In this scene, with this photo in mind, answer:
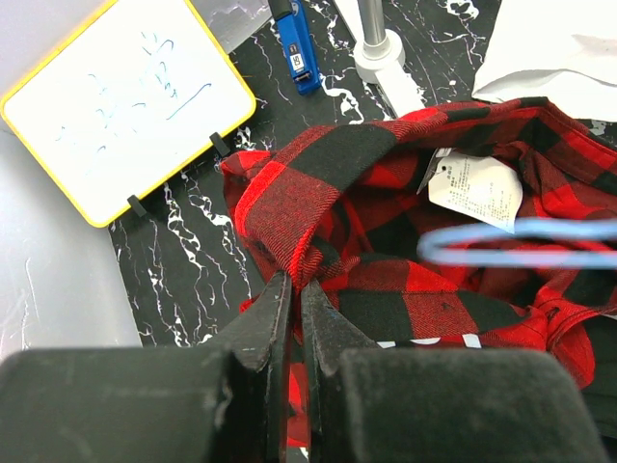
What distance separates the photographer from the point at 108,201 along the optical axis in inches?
20.71

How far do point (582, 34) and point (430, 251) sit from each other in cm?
29.2

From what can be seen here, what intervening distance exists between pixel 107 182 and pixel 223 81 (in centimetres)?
21.3

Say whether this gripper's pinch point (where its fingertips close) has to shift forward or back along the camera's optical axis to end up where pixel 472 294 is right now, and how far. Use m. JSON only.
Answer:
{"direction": "forward", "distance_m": 0.047}

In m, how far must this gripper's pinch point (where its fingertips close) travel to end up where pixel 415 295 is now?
0.066

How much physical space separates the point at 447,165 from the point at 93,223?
0.488 meters

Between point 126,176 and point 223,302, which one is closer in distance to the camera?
point 223,302

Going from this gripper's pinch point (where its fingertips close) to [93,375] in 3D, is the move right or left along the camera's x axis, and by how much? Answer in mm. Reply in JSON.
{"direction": "left", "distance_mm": 16}

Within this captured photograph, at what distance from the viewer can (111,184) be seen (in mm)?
520

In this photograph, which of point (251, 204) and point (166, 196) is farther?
point (166, 196)

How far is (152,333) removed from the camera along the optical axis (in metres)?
0.499

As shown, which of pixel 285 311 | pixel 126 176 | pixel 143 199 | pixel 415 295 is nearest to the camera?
pixel 285 311

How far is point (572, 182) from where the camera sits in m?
0.264

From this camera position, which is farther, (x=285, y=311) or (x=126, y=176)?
(x=126, y=176)

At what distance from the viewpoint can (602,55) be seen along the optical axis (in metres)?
0.351

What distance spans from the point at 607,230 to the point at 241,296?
0.358 metres

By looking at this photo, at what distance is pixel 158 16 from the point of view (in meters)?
0.463

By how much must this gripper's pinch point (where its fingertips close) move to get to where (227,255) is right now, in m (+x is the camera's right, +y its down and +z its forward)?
(-0.093, 0.008, 0.333)

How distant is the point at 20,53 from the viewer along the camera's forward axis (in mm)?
469

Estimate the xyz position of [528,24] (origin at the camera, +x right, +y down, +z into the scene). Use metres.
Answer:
(0.240, -0.221, 0.394)

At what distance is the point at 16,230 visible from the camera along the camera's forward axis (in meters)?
0.471

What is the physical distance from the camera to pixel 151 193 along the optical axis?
1.821 ft

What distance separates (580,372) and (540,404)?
12.54 inches

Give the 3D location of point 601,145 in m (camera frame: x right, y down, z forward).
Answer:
(0.196, -0.058, 0.244)

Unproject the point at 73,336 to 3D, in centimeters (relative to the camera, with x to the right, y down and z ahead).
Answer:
(-28.0, 12.6, 46.1)

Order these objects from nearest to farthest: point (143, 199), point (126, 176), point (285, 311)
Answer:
point (285, 311) < point (126, 176) < point (143, 199)

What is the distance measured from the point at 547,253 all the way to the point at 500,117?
97mm
